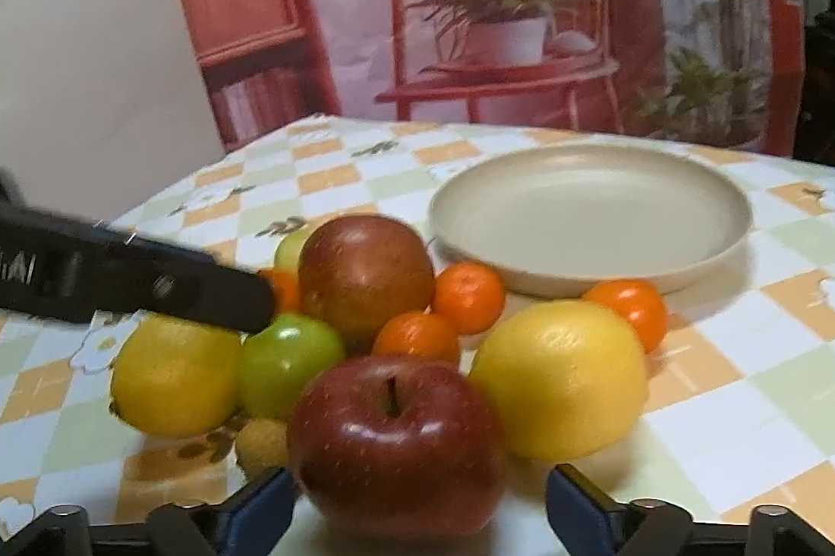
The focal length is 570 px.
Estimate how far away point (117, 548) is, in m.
0.084
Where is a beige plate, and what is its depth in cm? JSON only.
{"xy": [568, 217], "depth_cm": 35.3}
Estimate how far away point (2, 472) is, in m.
0.246
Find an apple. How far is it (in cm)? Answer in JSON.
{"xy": [395, 447], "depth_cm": 15.3}
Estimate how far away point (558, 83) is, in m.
0.956
